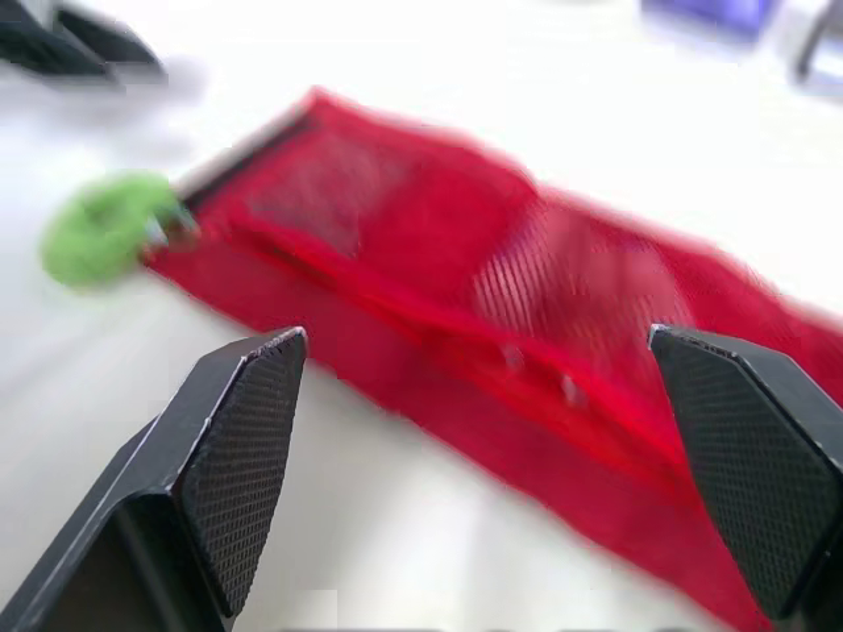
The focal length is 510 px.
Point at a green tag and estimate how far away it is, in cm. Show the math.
Location: (99, 232)
Endpoints: (43, 264), (175, 193)
Span in pixels = √((175 - 43)² + (264 - 193)²) = 150 px
Physical span ≈ 7.7 cm
Depth = focal length × physical span / span in pixels = 510 × 7.7 / 150 = 26.2 cm
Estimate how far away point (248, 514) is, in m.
0.070
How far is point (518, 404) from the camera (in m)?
0.224
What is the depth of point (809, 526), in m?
0.060
